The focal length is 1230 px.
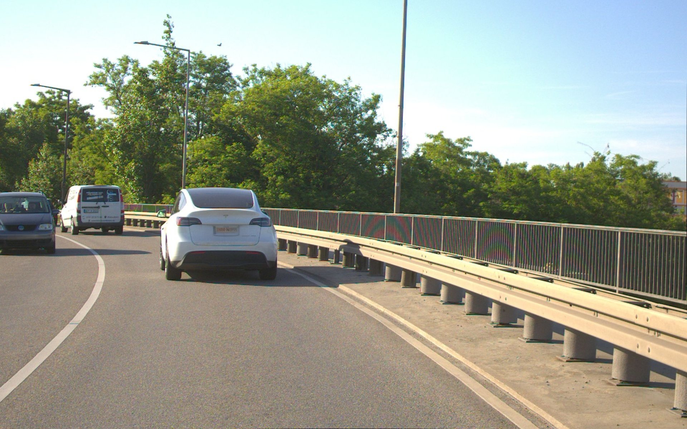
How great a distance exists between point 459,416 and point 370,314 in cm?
680

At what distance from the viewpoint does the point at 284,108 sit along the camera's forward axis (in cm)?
5986

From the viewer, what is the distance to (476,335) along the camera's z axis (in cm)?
1248

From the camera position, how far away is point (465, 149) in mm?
79091

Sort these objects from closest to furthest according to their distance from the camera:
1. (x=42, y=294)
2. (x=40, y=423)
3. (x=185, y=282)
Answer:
1. (x=40, y=423)
2. (x=42, y=294)
3. (x=185, y=282)

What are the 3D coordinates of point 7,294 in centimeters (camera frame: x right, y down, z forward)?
(-495, 125, 1820)

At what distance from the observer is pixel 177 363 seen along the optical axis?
11023mm

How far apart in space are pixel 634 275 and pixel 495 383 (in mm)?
7844

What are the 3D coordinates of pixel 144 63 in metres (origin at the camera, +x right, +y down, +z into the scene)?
(-11.57, -8.54, 72.02)

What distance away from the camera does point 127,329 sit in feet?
44.7

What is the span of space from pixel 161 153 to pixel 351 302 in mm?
51537

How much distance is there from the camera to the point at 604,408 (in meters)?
8.24

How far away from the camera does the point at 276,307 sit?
647 inches

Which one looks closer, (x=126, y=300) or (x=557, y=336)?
(x=557, y=336)

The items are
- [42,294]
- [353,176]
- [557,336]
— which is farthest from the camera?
[353,176]

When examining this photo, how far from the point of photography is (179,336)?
12.9m

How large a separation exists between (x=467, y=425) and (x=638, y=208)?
6103 centimetres

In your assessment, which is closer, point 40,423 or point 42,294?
point 40,423

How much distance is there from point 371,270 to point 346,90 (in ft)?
138

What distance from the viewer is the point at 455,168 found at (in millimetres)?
73412

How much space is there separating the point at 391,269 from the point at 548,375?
36.5ft

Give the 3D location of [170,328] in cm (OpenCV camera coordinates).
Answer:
(-189, 131, 1361)
